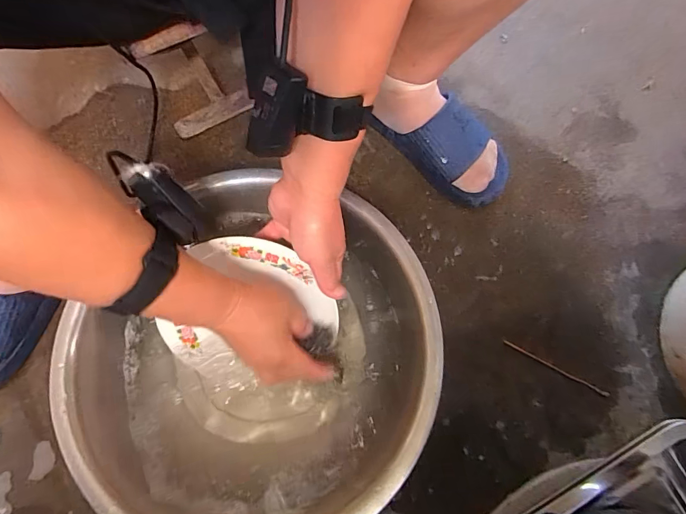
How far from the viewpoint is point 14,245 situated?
237 millimetres

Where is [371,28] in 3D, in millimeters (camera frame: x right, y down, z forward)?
(21, -163, 285)

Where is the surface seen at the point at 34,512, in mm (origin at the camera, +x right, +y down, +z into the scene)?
(-346, 287, 489)

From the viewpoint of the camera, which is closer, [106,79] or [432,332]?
[432,332]

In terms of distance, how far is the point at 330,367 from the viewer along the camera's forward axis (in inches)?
17.37

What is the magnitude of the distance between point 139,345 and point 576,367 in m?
0.516

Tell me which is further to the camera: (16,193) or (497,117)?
(497,117)

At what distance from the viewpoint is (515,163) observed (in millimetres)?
557

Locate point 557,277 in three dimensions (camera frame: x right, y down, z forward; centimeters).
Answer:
(27.6, 2.6, 51.2)

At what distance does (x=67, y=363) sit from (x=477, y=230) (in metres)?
0.486

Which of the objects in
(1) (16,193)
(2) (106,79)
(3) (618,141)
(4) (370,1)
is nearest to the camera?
(1) (16,193)

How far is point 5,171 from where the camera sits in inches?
9.26

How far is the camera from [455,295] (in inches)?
20.41

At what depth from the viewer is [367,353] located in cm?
48.5

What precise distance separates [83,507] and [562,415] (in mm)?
558

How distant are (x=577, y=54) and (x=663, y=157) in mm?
205

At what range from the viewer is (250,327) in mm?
377

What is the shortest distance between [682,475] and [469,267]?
0.281 m

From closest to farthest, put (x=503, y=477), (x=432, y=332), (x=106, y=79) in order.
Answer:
1. (x=432, y=332)
2. (x=503, y=477)
3. (x=106, y=79)

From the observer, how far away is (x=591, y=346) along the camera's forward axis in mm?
490

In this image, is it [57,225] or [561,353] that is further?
[561,353]

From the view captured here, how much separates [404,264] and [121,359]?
33.7 centimetres

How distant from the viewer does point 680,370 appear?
1.482 ft
